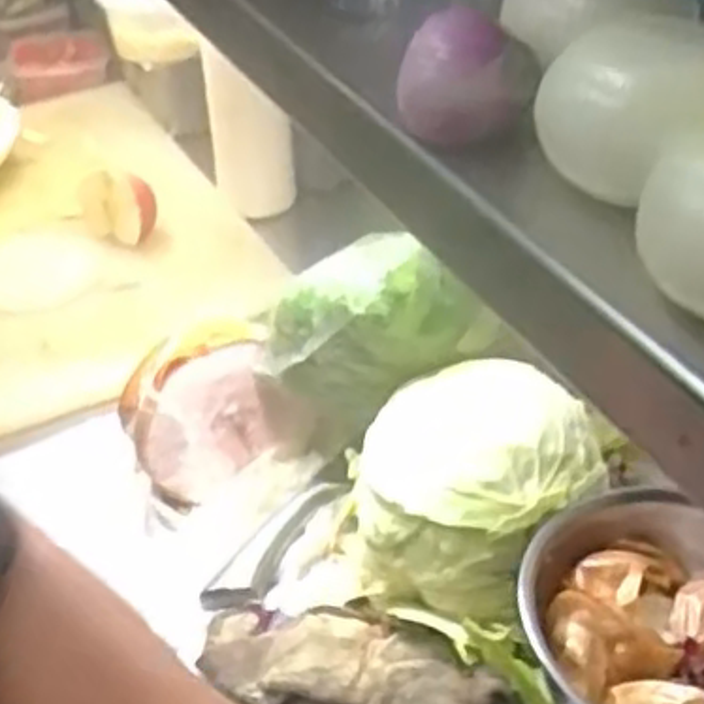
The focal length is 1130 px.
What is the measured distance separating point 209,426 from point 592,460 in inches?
11.25

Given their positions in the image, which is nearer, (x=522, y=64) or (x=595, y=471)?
(x=522, y=64)

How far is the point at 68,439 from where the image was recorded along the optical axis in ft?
3.178

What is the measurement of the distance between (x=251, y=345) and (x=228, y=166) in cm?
50.7

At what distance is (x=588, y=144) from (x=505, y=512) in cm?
34.3

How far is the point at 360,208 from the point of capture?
3.895 ft

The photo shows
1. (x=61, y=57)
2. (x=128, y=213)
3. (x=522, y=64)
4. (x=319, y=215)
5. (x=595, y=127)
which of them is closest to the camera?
(x=595, y=127)

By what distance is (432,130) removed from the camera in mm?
380

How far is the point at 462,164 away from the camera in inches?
14.96

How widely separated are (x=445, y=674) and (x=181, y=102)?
88.3cm

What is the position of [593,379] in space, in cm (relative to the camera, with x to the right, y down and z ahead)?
(6.8, 0.8, 31.9)

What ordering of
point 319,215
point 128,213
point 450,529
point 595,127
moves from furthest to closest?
1. point 319,215
2. point 128,213
3. point 450,529
4. point 595,127

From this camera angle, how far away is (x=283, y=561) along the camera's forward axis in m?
0.780

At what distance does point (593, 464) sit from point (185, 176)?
66.4 centimetres

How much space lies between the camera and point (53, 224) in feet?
3.720

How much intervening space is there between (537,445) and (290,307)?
193 millimetres

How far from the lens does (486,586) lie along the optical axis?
26.14 inches

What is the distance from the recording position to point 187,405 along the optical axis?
80.9 centimetres

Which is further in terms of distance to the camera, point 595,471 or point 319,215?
point 319,215

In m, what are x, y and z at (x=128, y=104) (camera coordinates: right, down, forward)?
(-0.266, -0.294, 1.366)

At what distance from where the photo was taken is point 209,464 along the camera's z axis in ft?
2.700

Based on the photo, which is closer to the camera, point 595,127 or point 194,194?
point 595,127

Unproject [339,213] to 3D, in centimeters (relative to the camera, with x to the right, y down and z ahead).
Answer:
(-1.3, -14.5, 120.4)
